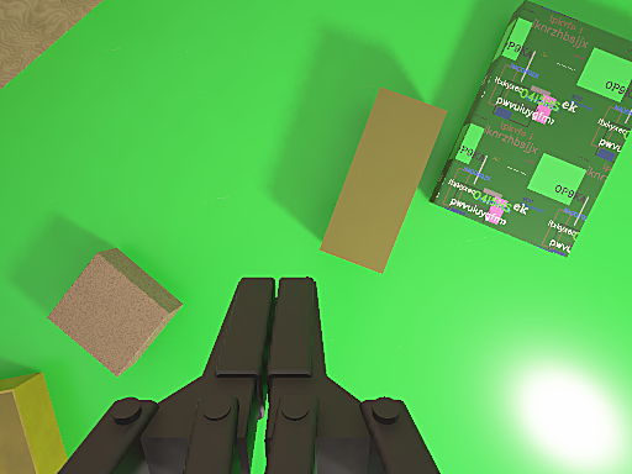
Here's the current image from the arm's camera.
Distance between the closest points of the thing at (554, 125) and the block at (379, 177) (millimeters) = 20
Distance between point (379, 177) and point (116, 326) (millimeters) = 271
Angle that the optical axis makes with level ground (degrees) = 82
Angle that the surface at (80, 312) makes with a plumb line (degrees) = 90
